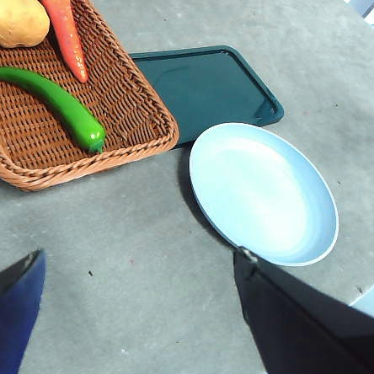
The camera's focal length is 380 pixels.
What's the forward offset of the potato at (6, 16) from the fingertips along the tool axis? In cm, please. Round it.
Around 33 cm.

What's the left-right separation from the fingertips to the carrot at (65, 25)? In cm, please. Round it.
9 cm to the left.

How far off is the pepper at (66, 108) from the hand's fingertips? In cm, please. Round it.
Around 29 cm.

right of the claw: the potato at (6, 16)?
No.

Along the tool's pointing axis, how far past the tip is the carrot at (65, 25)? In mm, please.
Around 367 mm.

